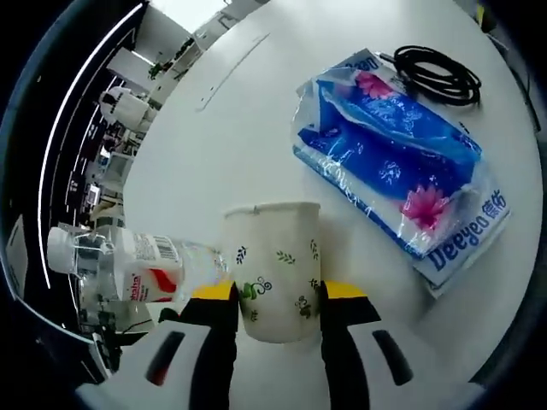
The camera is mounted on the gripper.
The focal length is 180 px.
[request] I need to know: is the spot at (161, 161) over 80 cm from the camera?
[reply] no
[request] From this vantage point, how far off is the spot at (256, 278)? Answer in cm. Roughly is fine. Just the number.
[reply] 9
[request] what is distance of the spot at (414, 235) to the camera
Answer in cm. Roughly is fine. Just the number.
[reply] 8
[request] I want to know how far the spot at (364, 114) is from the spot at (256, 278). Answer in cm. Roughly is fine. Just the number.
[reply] 12
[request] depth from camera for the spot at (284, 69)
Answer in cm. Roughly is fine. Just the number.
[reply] 22
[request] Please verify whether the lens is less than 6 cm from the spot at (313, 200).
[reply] no
